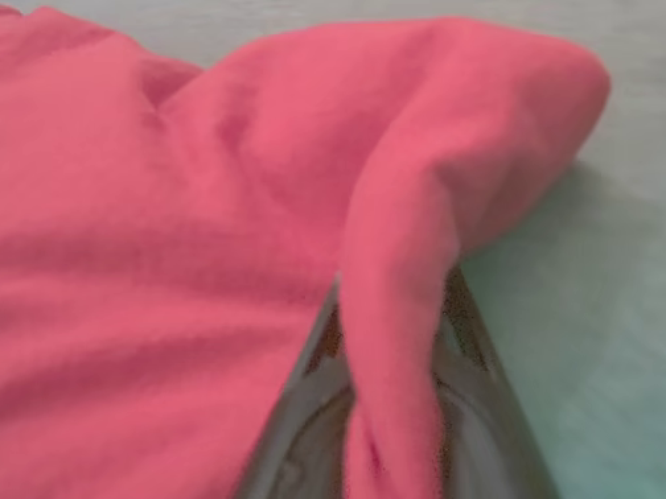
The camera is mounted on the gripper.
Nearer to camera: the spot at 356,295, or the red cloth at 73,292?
The spot at 356,295.

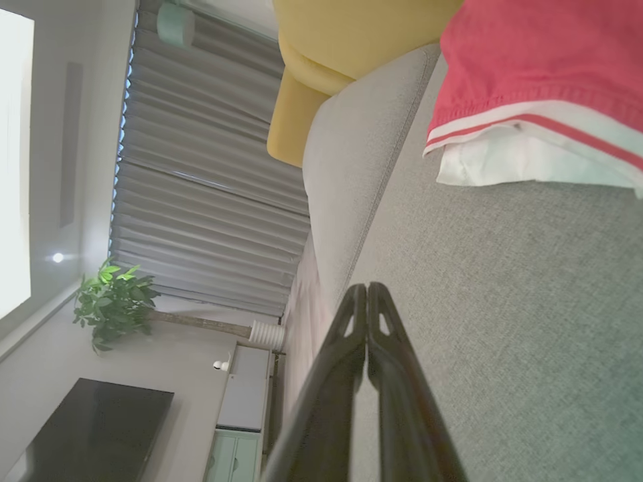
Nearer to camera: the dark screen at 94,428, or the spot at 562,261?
The spot at 562,261.

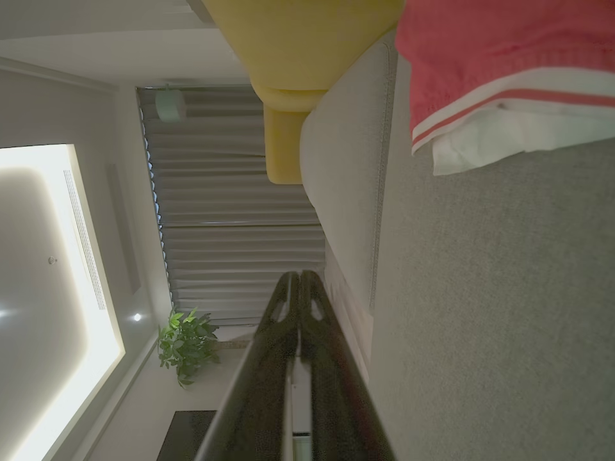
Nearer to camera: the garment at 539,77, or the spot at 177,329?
The garment at 539,77.

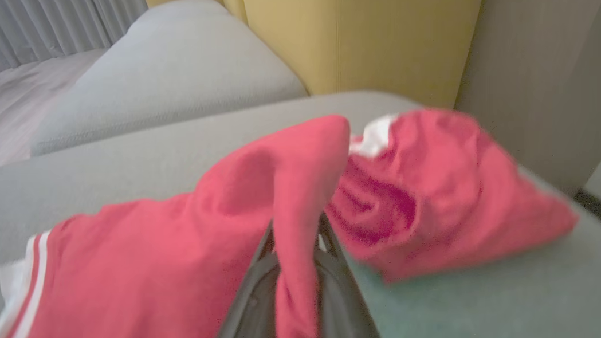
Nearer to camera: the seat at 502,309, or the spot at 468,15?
The seat at 502,309.

